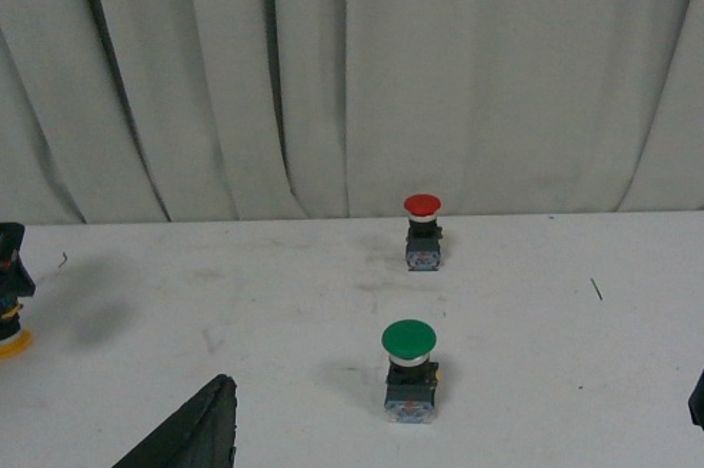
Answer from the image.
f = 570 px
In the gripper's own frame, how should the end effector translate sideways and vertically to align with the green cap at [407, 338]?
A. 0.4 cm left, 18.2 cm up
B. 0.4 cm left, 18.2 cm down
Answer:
B
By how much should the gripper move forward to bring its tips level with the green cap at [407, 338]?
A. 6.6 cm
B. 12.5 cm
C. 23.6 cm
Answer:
C
